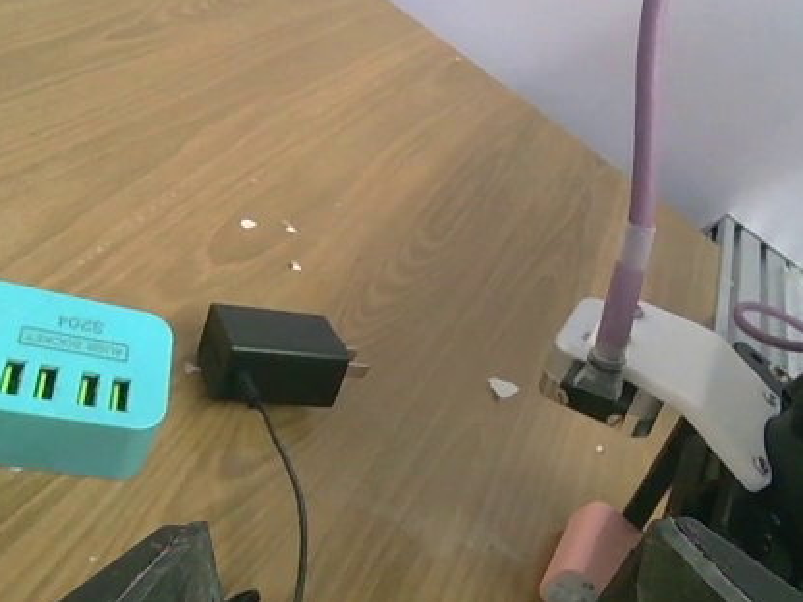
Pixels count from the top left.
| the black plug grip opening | 0.035 m |
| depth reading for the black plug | 0.277 m |
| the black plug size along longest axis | 0.057 m |
